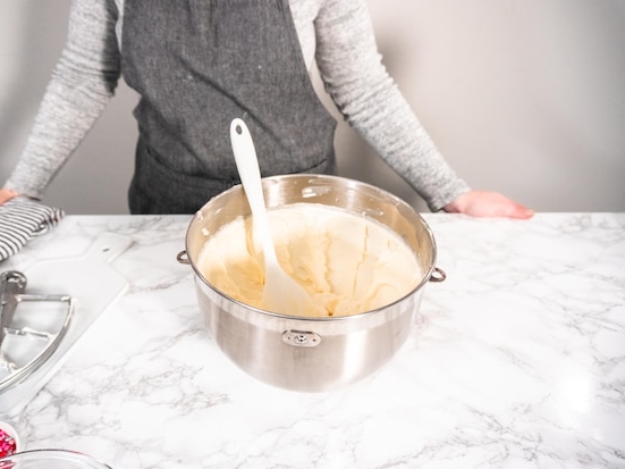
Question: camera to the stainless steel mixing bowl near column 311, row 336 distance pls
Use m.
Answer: In camera coordinates, the stainless steel mixing bowl near column 311, row 336 has a depth of 0.567 m.

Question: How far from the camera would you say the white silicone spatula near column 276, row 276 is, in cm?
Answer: Seen from the camera, the white silicone spatula near column 276, row 276 lies at a depth of 68.7 cm.

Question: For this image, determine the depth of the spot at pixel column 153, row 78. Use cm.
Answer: Measured from the camera, the spot at pixel column 153, row 78 is 88.9 cm away.

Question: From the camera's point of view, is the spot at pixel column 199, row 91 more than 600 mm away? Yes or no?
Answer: Yes

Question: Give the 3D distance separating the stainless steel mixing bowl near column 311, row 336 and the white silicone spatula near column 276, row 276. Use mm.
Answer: The distance separating the stainless steel mixing bowl near column 311, row 336 and the white silicone spatula near column 276, row 276 is roughly 129 mm.

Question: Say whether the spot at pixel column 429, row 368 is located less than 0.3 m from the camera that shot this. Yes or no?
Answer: No

